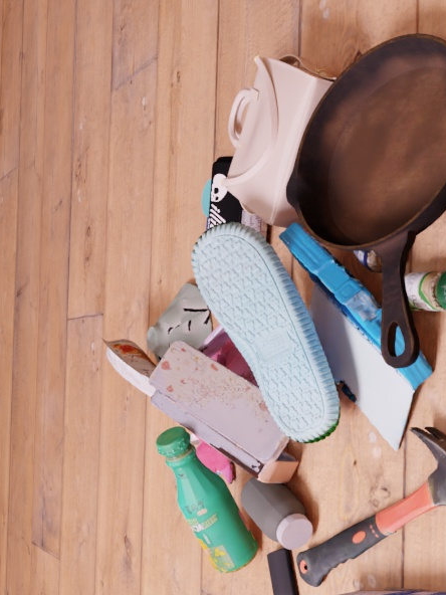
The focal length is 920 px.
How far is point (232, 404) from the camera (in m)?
1.135
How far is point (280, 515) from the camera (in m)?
1.117
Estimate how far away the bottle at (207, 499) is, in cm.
120.3
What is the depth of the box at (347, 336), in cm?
102.3
